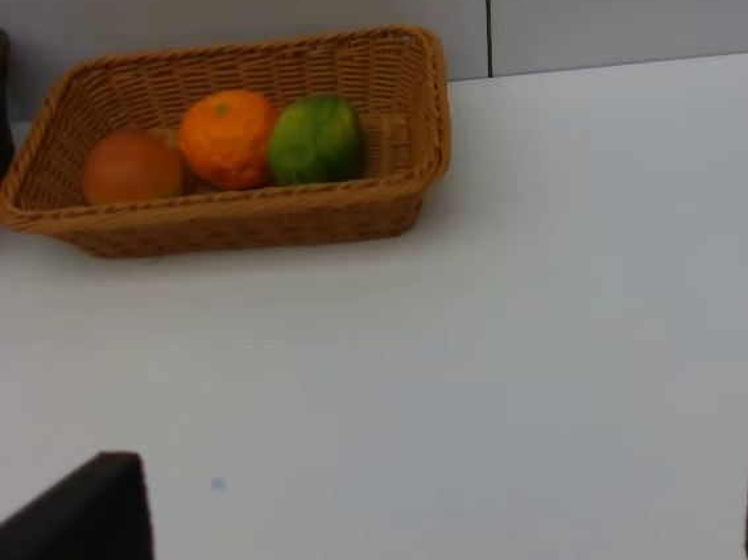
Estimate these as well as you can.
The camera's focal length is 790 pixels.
What depth does the camera see the tan basket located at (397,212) at? A rough figure will do.

515 mm

The gripper needs to line up with the tan basket; what side-to-side move does that take? A rough figure will do.

left: 18 mm

